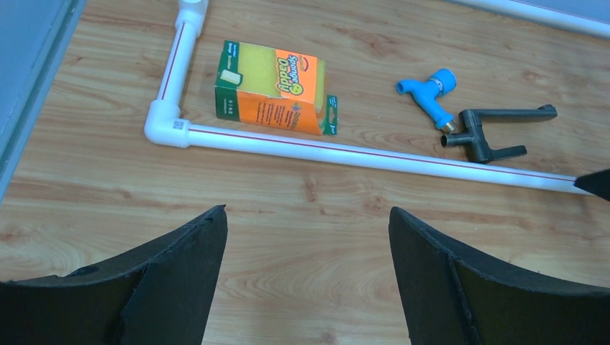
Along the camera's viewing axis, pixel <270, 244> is 35.9cm out.
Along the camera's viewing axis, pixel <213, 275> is 12.6cm out.
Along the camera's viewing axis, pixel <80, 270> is 7.7cm out.
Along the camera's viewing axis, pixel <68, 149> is 34.8cm out.
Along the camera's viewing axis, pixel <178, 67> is 38.7cm out.
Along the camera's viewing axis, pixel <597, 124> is 56.5cm out.
